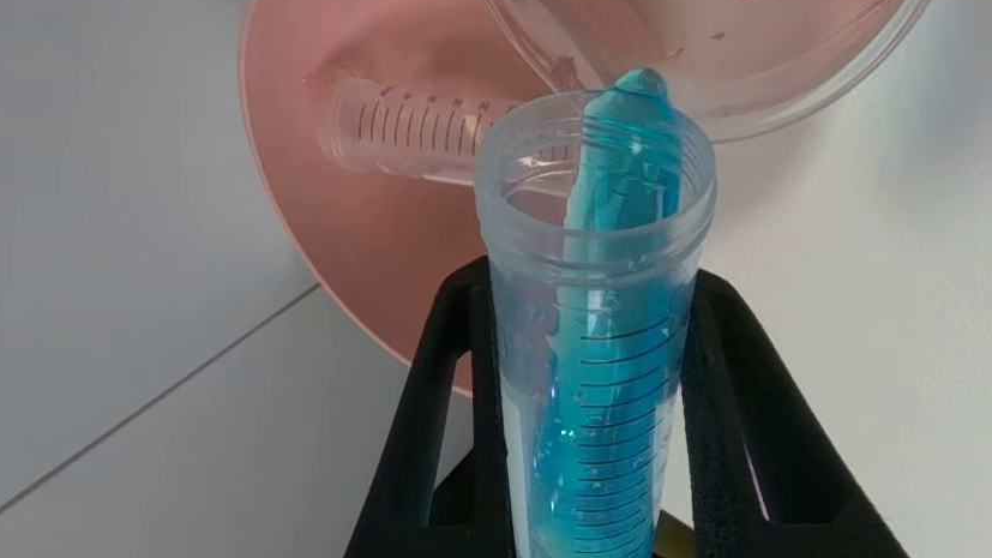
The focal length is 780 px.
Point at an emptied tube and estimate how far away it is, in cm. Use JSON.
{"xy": [402, 131], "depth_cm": 24.7}
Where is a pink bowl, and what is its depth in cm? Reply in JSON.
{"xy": [370, 11], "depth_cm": 24.2}
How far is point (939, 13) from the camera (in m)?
0.192
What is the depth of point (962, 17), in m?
0.190
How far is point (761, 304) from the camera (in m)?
0.272
